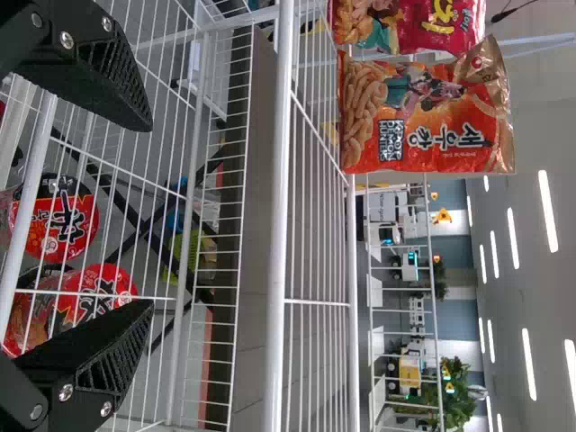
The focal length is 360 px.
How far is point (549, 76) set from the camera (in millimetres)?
1361

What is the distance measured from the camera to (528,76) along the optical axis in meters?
1.389
